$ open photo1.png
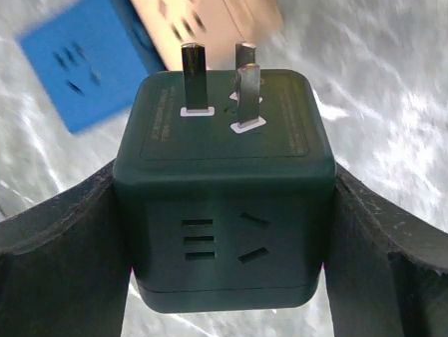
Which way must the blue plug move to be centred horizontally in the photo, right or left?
Right
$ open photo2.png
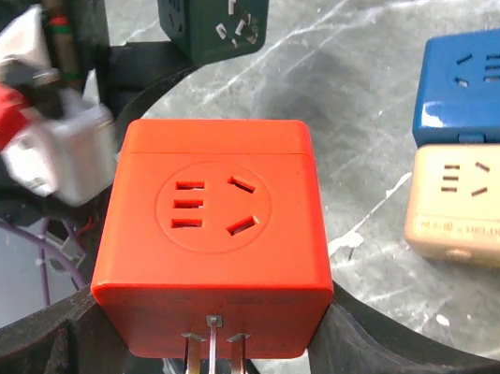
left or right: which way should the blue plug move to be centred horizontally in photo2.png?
Left
